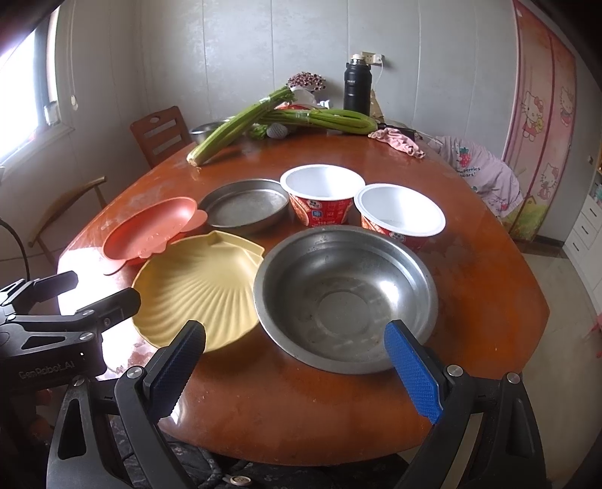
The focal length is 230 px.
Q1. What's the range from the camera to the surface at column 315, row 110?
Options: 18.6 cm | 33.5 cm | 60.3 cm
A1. 60.3 cm

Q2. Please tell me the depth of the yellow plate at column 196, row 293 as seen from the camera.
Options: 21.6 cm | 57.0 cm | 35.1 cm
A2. 21.6 cm

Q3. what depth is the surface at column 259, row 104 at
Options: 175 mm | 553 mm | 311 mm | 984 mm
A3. 553 mm

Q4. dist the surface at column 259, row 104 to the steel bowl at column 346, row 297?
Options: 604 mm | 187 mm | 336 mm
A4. 604 mm

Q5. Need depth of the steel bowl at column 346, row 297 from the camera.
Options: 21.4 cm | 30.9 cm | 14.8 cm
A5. 21.4 cm

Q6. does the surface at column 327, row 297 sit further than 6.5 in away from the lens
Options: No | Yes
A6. Yes

